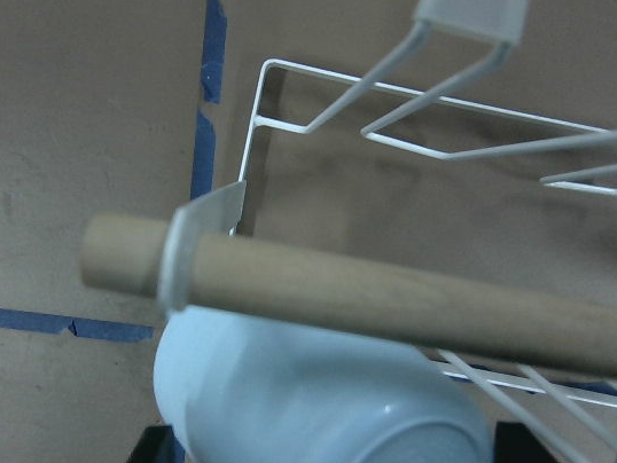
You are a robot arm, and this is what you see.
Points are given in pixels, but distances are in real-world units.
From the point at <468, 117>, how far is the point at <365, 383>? 17.7 centimeters.
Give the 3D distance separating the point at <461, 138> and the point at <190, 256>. 20.2 centimeters.
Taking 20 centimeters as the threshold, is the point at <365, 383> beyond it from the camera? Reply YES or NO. NO.
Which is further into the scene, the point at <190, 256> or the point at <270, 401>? The point at <270, 401>.
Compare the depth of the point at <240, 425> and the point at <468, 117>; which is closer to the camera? The point at <240, 425>.
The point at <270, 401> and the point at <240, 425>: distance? 1.0 centimeters.
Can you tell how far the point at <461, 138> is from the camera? 25.8 centimeters.
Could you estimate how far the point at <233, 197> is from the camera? 24.1 centimeters.
